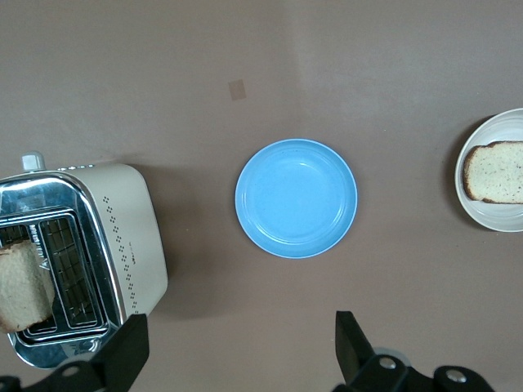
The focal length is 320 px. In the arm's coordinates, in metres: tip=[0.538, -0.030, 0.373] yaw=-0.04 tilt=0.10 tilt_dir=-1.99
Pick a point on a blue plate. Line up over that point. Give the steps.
Blue plate: pixel (297, 192)
Where the gripper would land: (266, 195)
Gap right in the image: about 0.051 m
Gap up in the image: about 0.004 m
Image right, in the arm's axes = (cos(yaw), sin(yaw)) = (cos(-0.04), sin(-0.04)) = (0.999, -0.040)
Image up, in the arm's axes = (-sin(yaw), cos(yaw)) = (0.040, 0.999)
Move = gap right * image right + gap up * image up = 0.051 * (0.999, -0.040) + 0.004 * (0.040, 0.999) = (0.051, 0.002) m
New position = tip + move = (0.538, -0.030) + (0.051, 0.002) = (0.589, -0.028) m
Distance to move = sqrt(0.051^2 + 0.002^2) = 0.051 m
Lined up before moving (within 0.02 m)? 0.051 >= 0.02, so no
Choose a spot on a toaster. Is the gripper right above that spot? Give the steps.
Toaster: pixel (87, 216)
Where the gripper would land: (266, 195)
Gap right in the image: about -0.202 m
Gap up in the image: about 0.008 m, after correcting for the viewing angle (in raw pixels, the point is below the landing spot)
Image right, in the arm's axes = (cos(yaw), sin(yaw)) = (cos(-0.04), sin(-0.04)) = (0.999, -0.040)
Image up, in the arm's axes = (-sin(yaw), cos(yaw)) = (0.040, 0.999)
Move = gap right * image right + gap up * image up = -0.202 * (0.999, -0.040) + 0.008 * (0.040, 0.999) = (-0.201, 0.016) m
New position = tip + move = (0.538, -0.030) + (-0.201, 0.016) = (0.337, -0.014) m
Distance to move = sqrt((-0.201)^2 + 0.016^2) = 0.202 m
Lined up (within 0.02 m)? 0.202 >= 0.02, so no
